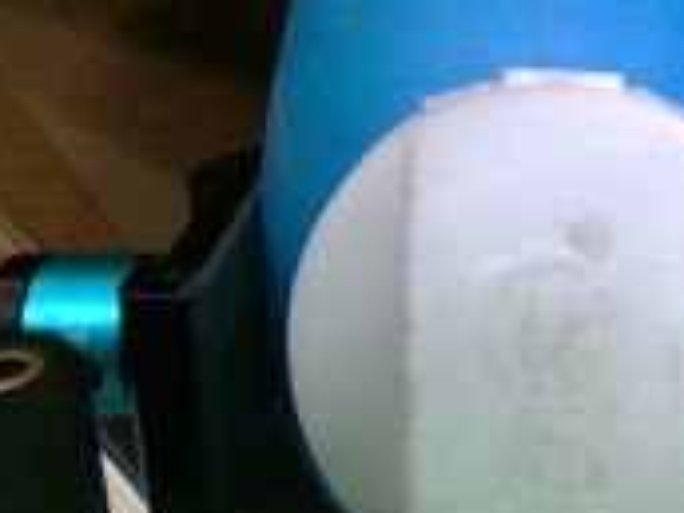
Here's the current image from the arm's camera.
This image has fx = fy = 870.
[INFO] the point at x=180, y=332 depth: 8cm.
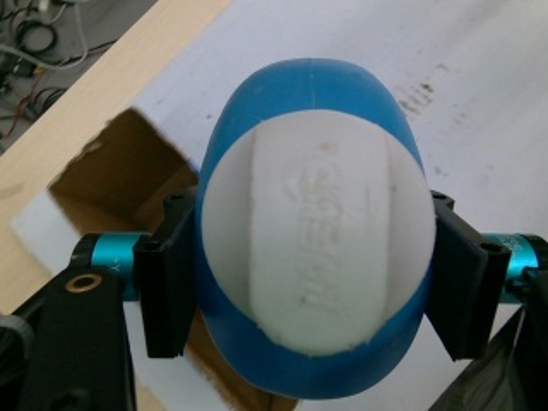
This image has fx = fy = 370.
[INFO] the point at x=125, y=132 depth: 32cm.
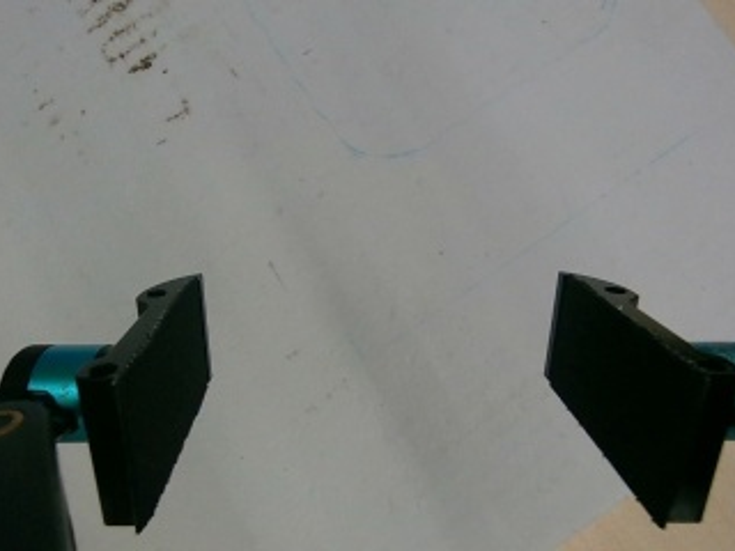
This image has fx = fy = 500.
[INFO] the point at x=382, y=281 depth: 25cm.
